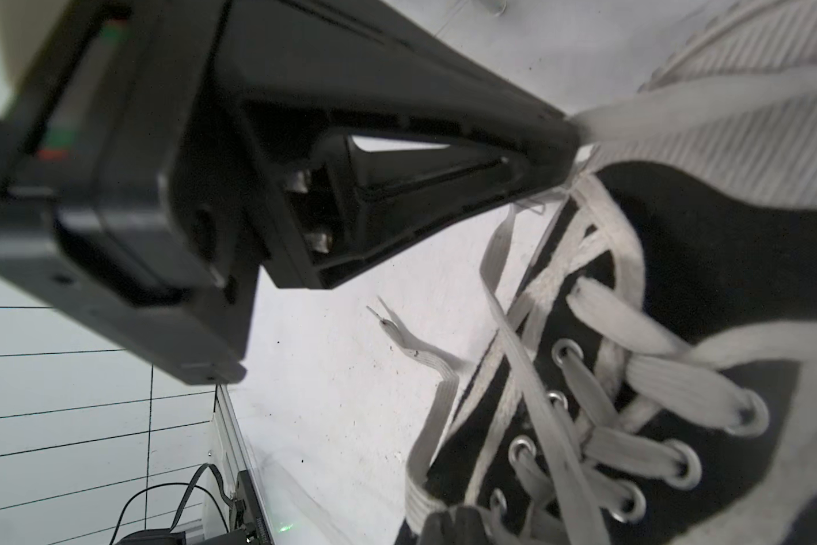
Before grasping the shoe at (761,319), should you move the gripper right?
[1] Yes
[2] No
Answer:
1
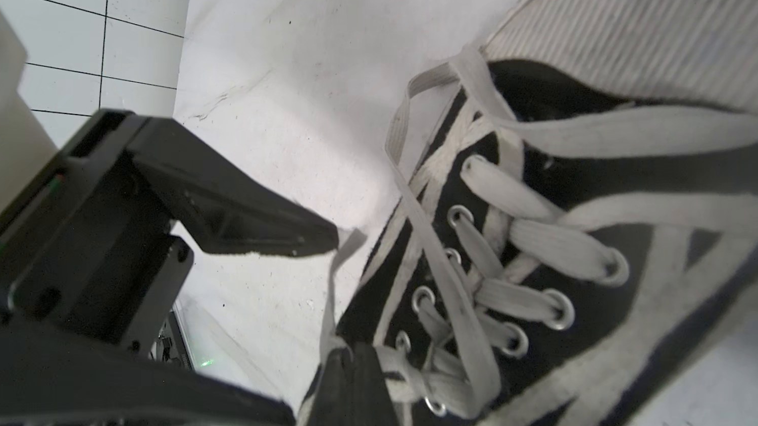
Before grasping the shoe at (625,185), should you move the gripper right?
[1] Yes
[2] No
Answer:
1
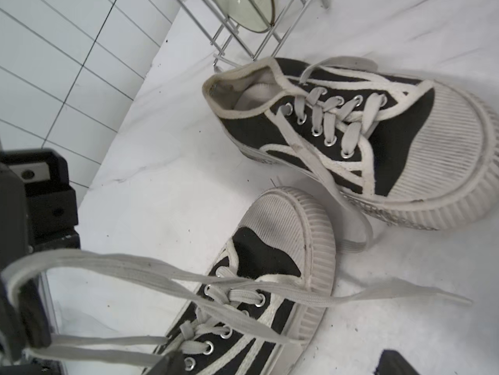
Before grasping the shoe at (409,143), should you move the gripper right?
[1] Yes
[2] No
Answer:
1
